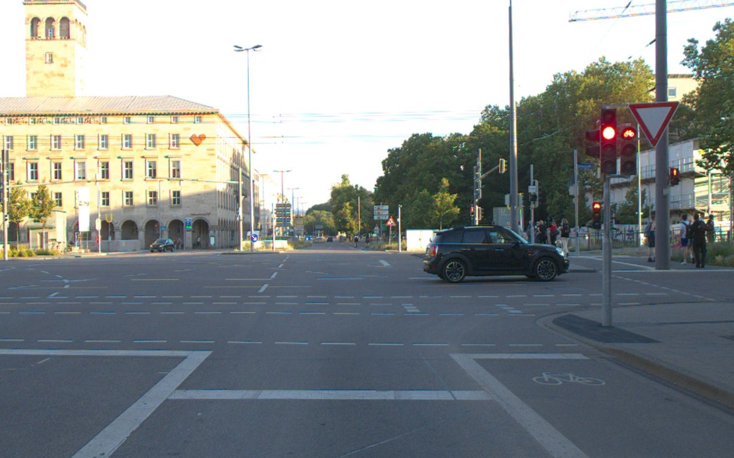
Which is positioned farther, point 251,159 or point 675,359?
point 251,159

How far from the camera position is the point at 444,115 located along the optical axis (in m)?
42.2

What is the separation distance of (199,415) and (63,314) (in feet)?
34.0

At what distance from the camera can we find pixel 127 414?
25.6ft

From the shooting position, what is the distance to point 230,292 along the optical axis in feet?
75.6

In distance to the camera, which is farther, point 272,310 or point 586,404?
point 272,310

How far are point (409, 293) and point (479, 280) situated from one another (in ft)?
15.1

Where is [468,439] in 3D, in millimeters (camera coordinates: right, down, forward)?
(789, 1565, 6921)

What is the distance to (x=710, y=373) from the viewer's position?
976 centimetres

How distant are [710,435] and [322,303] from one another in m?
13.1

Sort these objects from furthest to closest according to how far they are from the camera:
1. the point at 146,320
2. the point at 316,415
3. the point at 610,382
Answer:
the point at 146,320 → the point at 610,382 → the point at 316,415

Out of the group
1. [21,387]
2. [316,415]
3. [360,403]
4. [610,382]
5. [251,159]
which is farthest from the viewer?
[251,159]

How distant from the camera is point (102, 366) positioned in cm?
1068

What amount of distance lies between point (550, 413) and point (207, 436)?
311 cm

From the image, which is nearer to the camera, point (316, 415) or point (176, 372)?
point (316, 415)

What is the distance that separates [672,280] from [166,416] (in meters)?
20.5

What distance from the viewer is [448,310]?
18108mm

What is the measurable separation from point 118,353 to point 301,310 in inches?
256

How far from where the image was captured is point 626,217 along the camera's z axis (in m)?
76.8

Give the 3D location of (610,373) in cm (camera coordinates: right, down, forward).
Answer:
(285, 161, 1047)

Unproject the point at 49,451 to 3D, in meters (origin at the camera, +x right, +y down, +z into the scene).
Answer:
(-2.35, 1.57, 6.50)

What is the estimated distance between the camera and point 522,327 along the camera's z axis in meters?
15.6

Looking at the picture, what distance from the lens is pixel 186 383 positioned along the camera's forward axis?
949 centimetres
